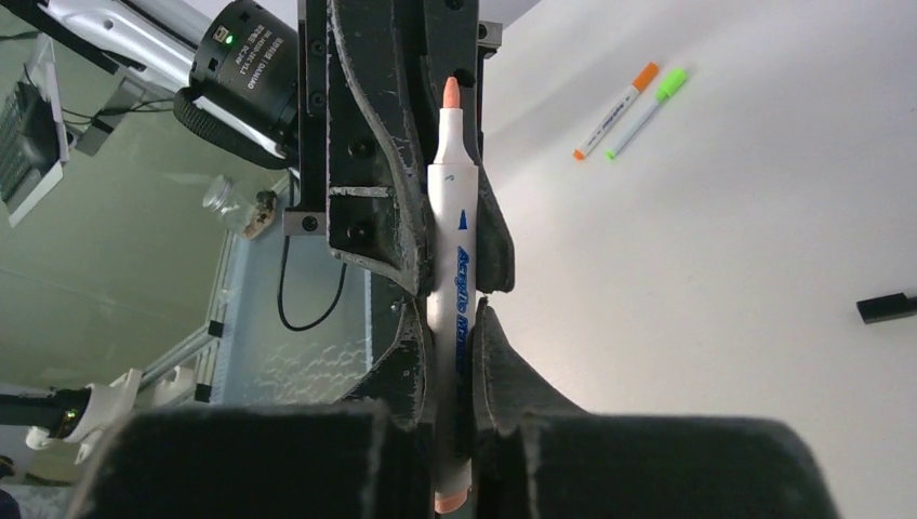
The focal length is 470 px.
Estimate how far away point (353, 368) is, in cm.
57.1
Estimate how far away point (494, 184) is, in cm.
55.9
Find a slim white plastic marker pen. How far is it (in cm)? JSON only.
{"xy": [450, 172], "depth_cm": 11.4}
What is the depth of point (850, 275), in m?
0.30
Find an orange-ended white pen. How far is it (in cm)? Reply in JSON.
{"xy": [651, 69], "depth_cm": 47.3}
